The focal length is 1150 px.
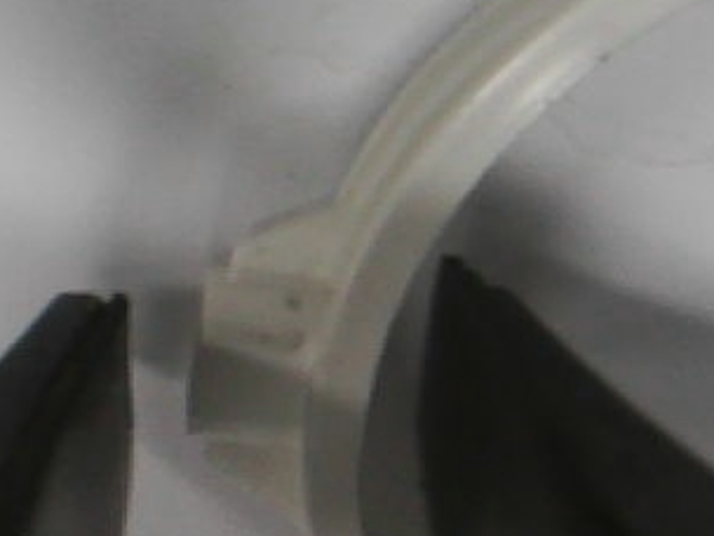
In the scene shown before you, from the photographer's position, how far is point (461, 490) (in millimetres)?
114

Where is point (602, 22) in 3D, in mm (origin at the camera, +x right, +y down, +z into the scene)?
(24, -24, 114)

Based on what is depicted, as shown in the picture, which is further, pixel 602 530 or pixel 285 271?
pixel 285 271

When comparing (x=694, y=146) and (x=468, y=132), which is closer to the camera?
(x=468, y=132)

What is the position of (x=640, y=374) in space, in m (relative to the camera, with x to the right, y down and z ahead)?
(0.034, 0.012, 0.146)

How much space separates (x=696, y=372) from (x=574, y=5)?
0.05m

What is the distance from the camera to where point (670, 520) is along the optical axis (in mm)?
81

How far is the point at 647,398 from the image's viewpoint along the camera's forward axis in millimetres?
147

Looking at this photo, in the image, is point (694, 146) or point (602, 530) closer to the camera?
point (602, 530)

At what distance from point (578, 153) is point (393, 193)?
28 millimetres

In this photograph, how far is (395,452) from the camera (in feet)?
0.47

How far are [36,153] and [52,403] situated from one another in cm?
3.8

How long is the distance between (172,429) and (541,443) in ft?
0.19

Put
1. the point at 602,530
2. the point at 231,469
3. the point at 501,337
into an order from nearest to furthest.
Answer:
the point at 602,530 → the point at 501,337 → the point at 231,469

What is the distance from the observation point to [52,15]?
0.12 m

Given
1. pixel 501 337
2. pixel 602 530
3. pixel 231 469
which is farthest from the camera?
pixel 231 469

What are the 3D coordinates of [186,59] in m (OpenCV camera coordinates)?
(-0.019, -0.023, 0.124)

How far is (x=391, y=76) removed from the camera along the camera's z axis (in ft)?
0.42

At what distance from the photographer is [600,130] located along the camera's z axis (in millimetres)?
134

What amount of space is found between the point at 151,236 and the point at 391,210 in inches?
1.17

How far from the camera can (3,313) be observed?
131mm

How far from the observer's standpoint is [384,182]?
0.400 feet

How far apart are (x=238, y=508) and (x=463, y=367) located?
4.3 cm
